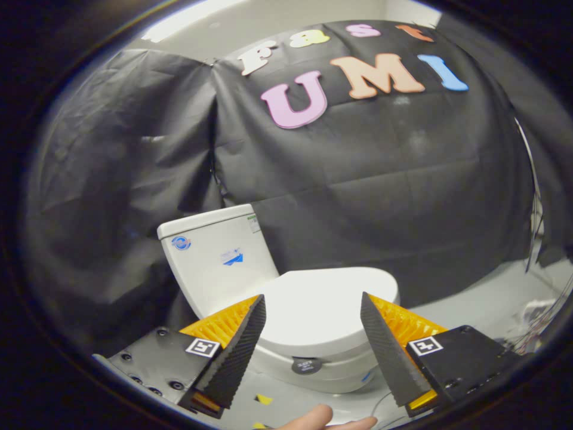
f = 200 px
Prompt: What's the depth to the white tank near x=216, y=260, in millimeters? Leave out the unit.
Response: 542

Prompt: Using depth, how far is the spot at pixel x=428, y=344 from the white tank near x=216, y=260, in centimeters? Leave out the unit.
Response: 56.8

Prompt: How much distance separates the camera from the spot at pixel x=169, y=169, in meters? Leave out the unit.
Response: 0.709

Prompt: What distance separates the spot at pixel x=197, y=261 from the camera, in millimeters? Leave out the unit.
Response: 501

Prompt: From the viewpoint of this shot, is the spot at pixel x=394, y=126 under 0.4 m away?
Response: Nope.

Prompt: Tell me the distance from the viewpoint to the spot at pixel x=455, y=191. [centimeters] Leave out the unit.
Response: 49.8

